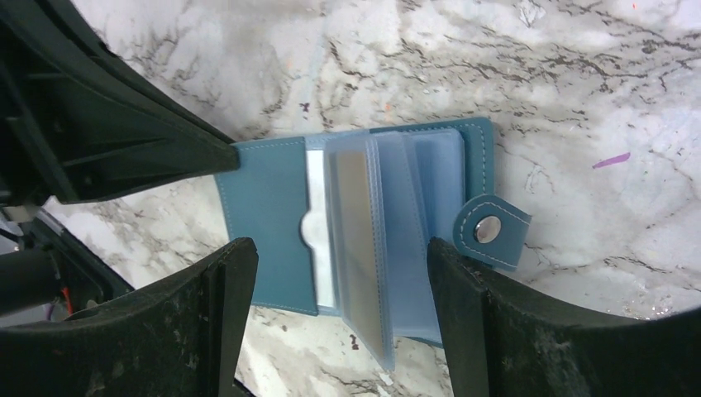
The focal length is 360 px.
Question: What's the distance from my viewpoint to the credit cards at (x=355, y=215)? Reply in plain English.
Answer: 15.3 cm from the camera.

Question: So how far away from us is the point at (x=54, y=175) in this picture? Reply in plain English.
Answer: 16.3 cm.

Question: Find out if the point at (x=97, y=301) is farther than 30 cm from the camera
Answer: Yep.

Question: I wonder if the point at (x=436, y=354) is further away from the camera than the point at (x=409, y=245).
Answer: Yep.

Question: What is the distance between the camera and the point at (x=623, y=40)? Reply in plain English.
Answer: 12.5 cm.

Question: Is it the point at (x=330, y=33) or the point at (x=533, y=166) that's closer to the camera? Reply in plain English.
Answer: The point at (x=533, y=166) sits closer.

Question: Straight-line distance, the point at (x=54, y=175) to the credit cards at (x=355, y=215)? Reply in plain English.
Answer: Roughly 14.0 cm in a straight line.

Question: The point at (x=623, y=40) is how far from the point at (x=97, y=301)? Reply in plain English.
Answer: They're about 45.1 cm apart.

